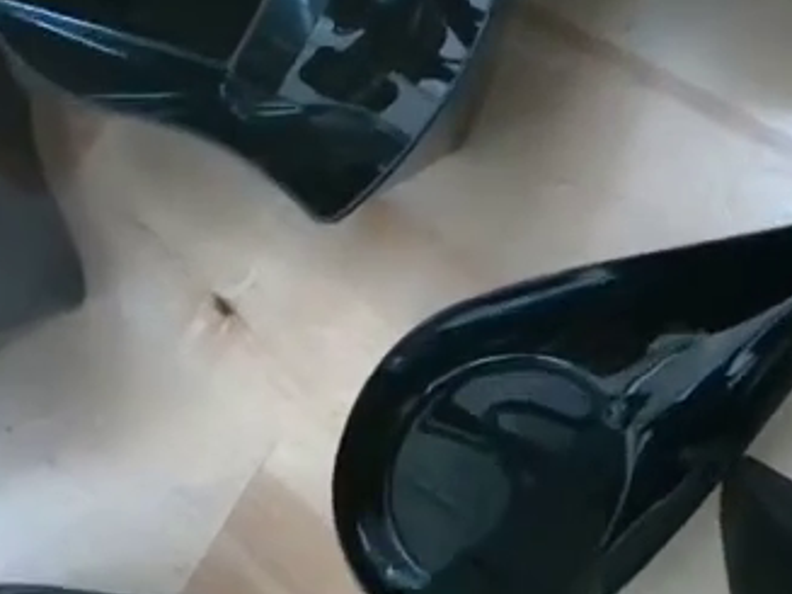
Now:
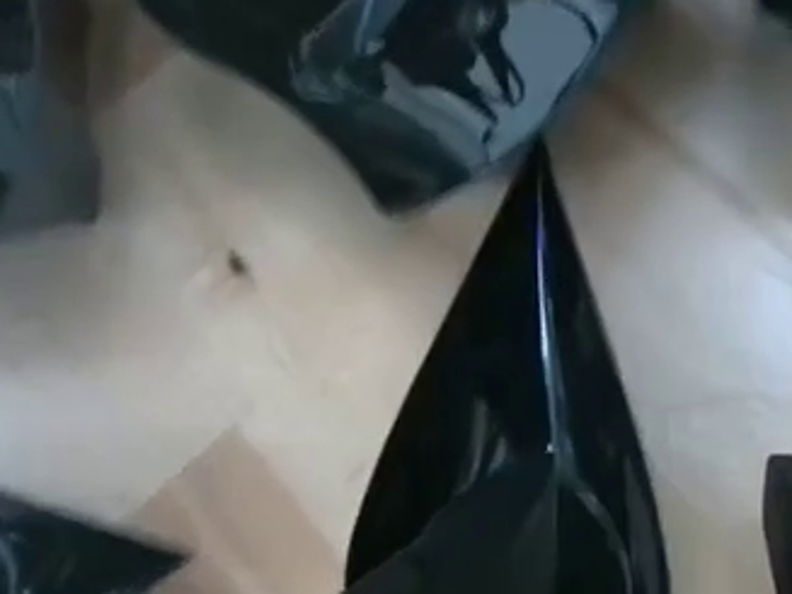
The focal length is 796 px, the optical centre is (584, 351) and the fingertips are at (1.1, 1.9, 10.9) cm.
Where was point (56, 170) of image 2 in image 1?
[30, 262]
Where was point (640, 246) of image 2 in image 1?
[616, 180]
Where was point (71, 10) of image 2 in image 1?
[7, 102]
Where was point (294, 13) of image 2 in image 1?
[214, 39]
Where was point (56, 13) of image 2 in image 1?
out of view
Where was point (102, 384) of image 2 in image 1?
[130, 458]
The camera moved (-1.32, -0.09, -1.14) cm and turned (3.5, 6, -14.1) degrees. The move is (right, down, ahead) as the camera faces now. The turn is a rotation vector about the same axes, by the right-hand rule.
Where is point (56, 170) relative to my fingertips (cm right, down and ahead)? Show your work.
In image 1: (30, 262)
Lens distortion: small
Corrected for the turn = (30, 262) rotated by (-3.5, -6, 14.1) degrees = (-60, 153)
Shift in x = -60 − 56 = -116 px
Pixels from centre = -60 − 584 = -644 px
Depth = (focal length × move right − pixels from centre × move ahead) / shift = (796 × (-1.32) − (-644) × (-1.14)) / (-116) = (-1050.72 − 734.16) / (-116) = -1784.88 / (-116) = 15.4 cm
Right of the camera ≈ -10.4 cm
Down from the camera ≈ -3.5 cm
Offset = (right, down, depth) − fingertips = (-10.4, -3.5, 15.4) − (1.1, 1.9, 10.9) = (-11.5, -5.4, 4.5) cm
Is that point where the fingertips would close? no
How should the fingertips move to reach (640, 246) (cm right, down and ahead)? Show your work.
In image 1: (616, 180)
Lens distortion: small
Corrected for the turn = (616, 180) rotated by (-3.5, -6, 14.1) degrees = (568, 233)
Shift in x = 568 − 640 = -72 px
Pixels from centre = 568 − 584 = -16 px
Depth = (focal length × move right − pixels from centre × move ahead) / shift = (796 × (-1.32) − (-16) × (-1.14)) / (-72) = (-1050.72 − 18.24) / (-72) = -1068.96 / (-72) = 14.8 cm
Right of the camera = (x − centre x) × depth / focal length = (640 − 584) × 14.8 / 796 = 1.0 cm
Down from the camera = (y − centre y) × depth / focal length = (246 − 351) × 14.8 / 796 = -2.0 cm
Offset = (right, down, depth) − fingertips = (1.0, -2.0, 14.8) − (1.1, 1.9, 10.9) = (-0.1, -3.9, 3.9) cm
Is that point where the fingertips would close? no
